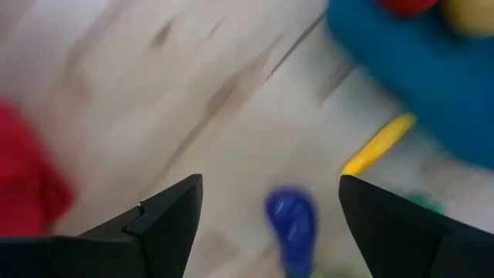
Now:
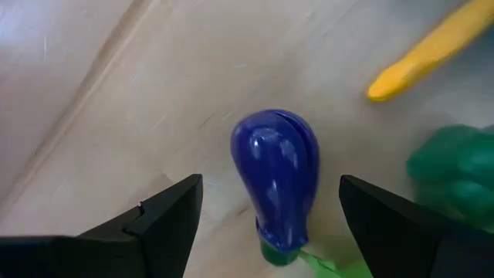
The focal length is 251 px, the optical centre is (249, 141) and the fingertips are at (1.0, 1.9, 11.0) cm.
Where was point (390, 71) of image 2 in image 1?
[351, 163]
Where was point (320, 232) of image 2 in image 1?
[322, 262]
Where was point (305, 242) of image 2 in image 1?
[314, 267]
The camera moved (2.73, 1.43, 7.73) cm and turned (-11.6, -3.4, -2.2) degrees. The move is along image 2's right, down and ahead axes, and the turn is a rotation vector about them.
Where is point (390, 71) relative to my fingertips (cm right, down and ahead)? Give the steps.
Same point in image 1: (351, 163)
Lens distortion: small
With the camera's turn undone = (351, 163) rotated by (11.6, 3.4, 2.2) degrees = (369, 116)
Disparity in y = 116 - 71 = 45 px
Pixels from centre = 116 - 141 = -25 px
Depth = (focal length * move down - pixels from centre * move ahead) / disparity = (251 * 1.43 - (-25) * 7.73) / 45 = (358.93 - (-193.25)) / 45 = 552.18 / 45 = 12.3 cm
Right of the camera = (x - centre x) * depth / focal length = (390 - 249) * 12.3 / 251 = 6.9 cm
Down from the camera = (y - centre y) * depth / focal length = (71 - 141) * 12.3 / 251 = -3.4 cm
Offset = (right, down, depth) - fingertips = (6.9, -3.4, 12.3) - (1.0, 1.9, 11.0) = (5.9, -5.3, 1.3) cm
Would the fingertips close on that exact spot? no
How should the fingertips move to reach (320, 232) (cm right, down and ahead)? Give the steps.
Same point in image 1: (322, 262)
Lens distortion: too large to triangulate
Depth: about 14.8 cm
Right of the camera = (x - centre x) * depth / focal length = (320 - 249) * 14.8 / 251 = 4.2 cm
Down from the camera = (y - centre y) * depth / focal length = (232 - 141) * 14.8 / 251 = 5.4 cm
Offset = (right, down, depth) - fingertips = (4.2, 5.4, 14.8) - (1.0, 1.9, 11.0) = (3.2, 3.5, 3.8) cm
Would the fingertips close on that exact spot? no
